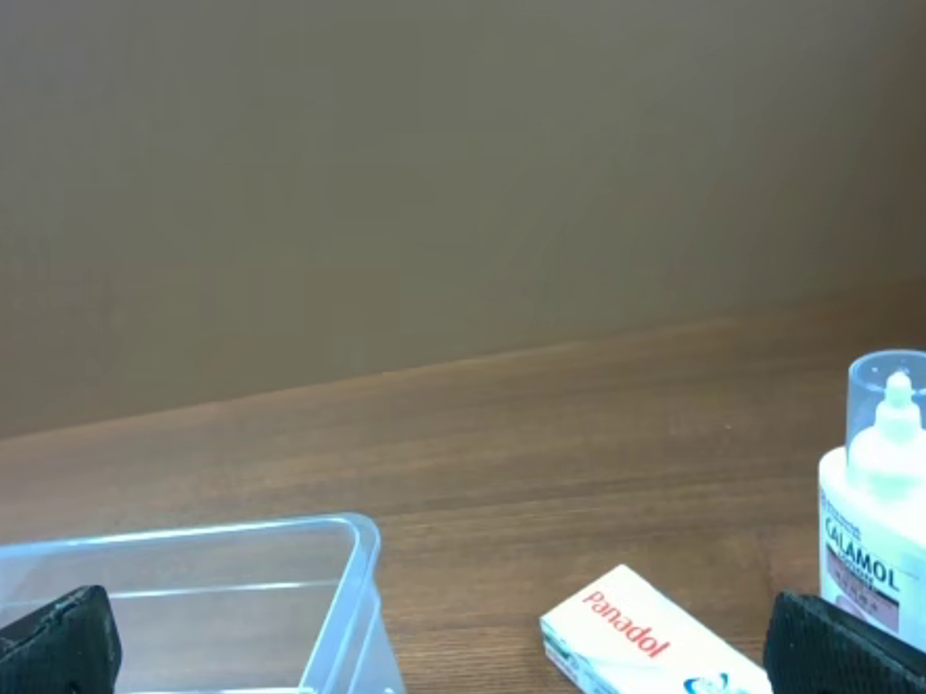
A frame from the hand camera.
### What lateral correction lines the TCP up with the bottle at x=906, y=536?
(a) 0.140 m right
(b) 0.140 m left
(a)

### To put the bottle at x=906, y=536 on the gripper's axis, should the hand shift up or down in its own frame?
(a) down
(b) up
(a)

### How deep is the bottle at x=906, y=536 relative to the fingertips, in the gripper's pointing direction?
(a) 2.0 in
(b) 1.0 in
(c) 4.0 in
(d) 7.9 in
(c)

